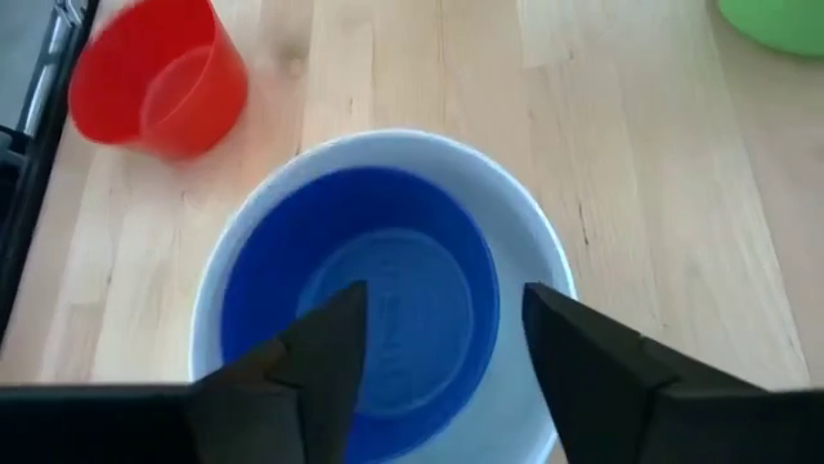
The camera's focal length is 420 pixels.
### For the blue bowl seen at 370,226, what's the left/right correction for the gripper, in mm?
left by 31 millimeters

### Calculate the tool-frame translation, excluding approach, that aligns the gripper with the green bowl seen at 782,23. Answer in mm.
right by 155 millimeters; up by 77 millimeters

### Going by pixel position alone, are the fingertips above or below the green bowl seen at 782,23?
below

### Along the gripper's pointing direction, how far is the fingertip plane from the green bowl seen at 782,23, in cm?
11.0 centimeters

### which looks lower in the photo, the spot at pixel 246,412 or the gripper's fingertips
the spot at pixel 246,412

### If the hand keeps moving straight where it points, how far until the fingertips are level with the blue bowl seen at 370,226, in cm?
10.6 centimeters

